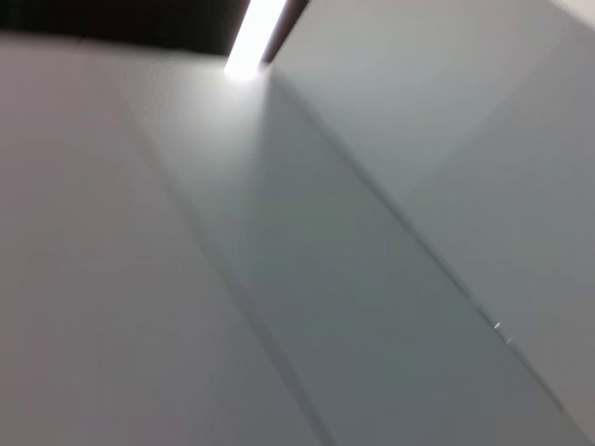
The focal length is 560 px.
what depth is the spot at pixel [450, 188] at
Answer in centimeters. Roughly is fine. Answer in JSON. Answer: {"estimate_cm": 89}
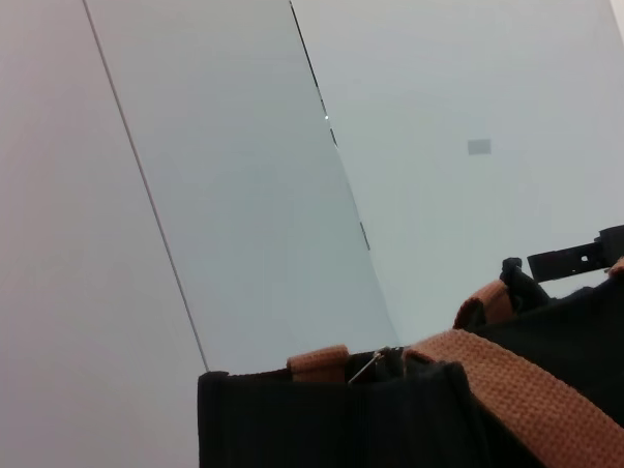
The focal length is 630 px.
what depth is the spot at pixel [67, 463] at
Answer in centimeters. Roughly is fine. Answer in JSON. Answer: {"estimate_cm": 47}
